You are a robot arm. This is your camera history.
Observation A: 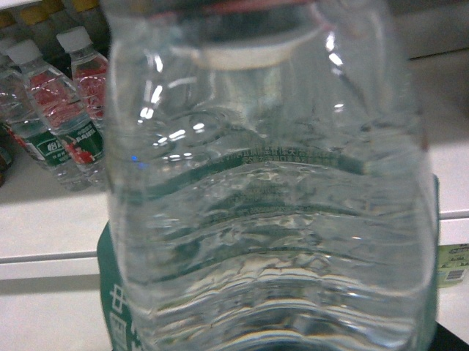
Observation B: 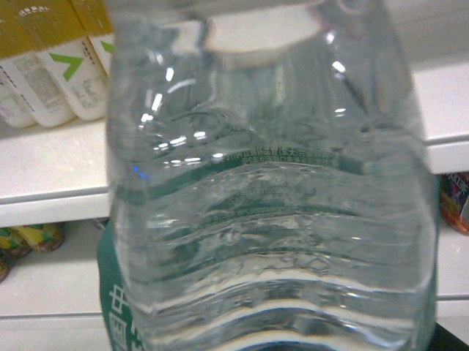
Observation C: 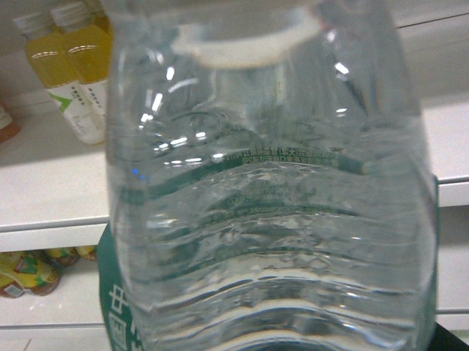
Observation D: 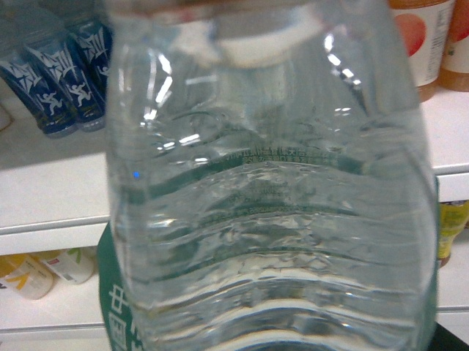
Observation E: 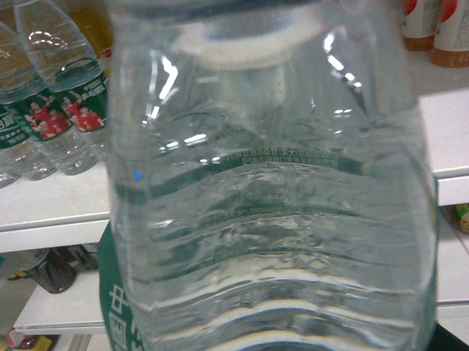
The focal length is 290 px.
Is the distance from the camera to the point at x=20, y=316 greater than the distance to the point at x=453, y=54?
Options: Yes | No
Yes

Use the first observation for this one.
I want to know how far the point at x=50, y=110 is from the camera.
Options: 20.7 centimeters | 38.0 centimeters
38.0 centimeters

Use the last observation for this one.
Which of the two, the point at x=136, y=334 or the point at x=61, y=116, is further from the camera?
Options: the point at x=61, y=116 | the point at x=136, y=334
the point at x=61, y=116

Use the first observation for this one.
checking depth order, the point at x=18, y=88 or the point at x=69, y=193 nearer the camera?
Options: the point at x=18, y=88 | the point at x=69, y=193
the point at x=18, y=88

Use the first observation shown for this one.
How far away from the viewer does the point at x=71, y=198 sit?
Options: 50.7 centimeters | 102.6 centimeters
50.7 centimeters

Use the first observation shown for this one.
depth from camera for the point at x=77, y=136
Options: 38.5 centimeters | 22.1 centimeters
38.5 centimeters

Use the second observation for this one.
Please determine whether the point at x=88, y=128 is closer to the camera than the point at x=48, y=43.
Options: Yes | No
No

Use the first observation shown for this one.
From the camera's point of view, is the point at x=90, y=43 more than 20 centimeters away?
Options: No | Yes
Yes

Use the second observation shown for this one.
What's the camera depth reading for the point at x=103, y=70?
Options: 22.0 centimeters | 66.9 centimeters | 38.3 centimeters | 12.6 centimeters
38.3 centimeters

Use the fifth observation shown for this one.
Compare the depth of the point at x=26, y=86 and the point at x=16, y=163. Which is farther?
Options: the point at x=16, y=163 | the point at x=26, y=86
the point at x=16, y=163

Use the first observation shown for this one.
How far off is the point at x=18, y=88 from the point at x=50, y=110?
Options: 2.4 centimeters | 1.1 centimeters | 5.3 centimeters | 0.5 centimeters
5.3 centimeters

